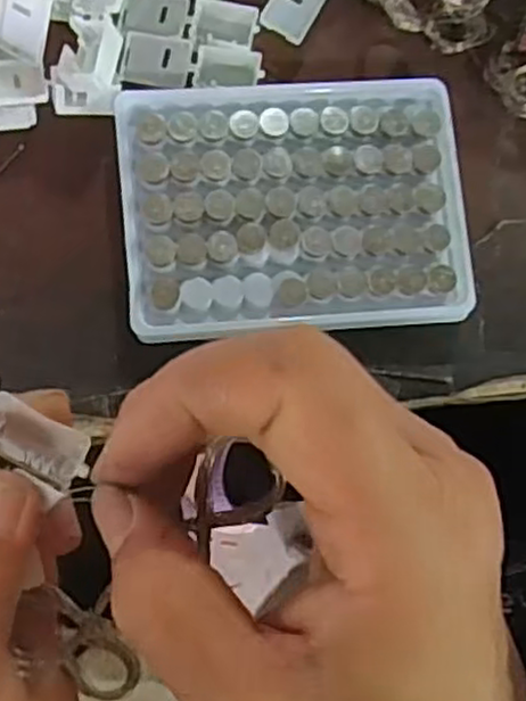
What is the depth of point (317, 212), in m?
0.299
